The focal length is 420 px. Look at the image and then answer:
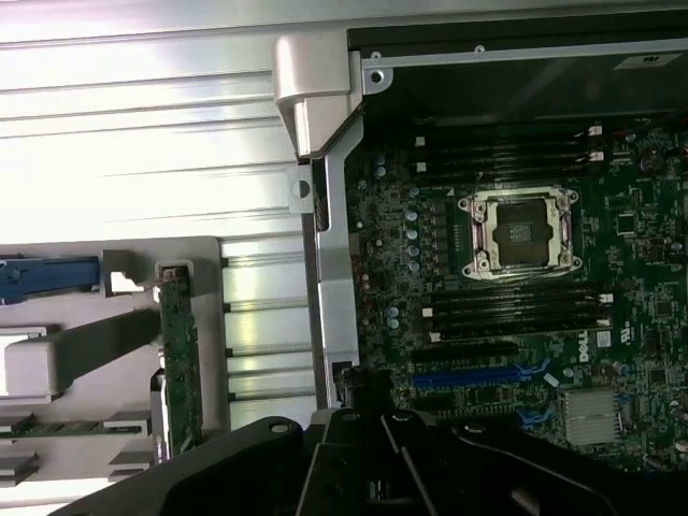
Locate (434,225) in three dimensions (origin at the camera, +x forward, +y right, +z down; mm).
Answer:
(348, 76, -31)

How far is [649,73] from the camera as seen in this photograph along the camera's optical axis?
0.26 meters

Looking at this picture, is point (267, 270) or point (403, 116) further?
point (267, 270)

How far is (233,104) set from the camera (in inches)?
14.24

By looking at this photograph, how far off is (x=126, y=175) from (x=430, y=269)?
27.3 centimetres

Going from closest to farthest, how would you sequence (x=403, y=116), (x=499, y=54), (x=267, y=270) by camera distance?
1. (x=499, y=54)
2. (x=403, y=116)
3. (x=267, y=270)

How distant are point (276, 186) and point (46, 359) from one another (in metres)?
0.21

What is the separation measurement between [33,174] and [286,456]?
390 millimetres

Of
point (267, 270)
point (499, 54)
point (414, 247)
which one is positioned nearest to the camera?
point (499, 54)

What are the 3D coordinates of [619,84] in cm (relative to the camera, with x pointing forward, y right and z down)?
(27.5, 18.2, -11.8)

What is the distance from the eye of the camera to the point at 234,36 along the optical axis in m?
0.36

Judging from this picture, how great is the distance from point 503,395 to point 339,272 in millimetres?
231

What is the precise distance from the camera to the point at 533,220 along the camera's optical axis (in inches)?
13.77

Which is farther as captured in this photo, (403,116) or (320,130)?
(403,116)

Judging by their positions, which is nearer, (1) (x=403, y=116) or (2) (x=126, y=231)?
(1) (x=403, y=116)

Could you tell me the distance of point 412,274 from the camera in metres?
0.35

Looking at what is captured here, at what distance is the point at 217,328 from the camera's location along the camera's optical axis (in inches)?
14.43

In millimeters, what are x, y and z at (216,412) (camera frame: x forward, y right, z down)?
(369, -111, 131)

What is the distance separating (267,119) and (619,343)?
1.170 feet

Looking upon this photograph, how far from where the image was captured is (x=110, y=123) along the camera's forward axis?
0.36 metres

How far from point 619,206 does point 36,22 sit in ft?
1.71

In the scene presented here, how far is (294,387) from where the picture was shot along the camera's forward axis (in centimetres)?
37.1

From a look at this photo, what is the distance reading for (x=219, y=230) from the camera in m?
0.37
